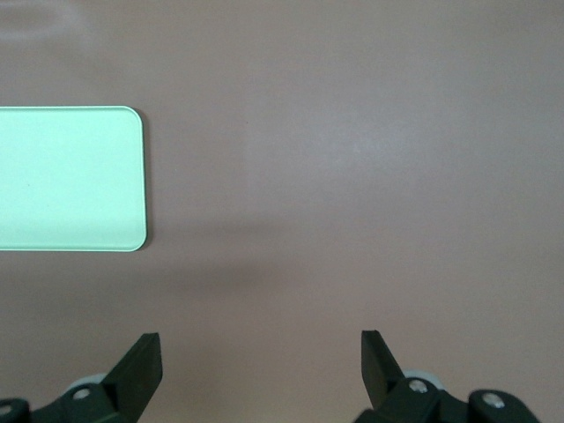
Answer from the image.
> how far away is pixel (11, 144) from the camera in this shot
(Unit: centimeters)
63 cm.
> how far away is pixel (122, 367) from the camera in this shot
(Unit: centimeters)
12 cm.
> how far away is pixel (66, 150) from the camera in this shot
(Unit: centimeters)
63 cm.
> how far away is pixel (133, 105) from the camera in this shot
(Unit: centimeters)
62 cm.
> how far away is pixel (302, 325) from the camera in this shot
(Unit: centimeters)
65 cm.
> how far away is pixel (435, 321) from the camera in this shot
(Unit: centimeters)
64 cm.
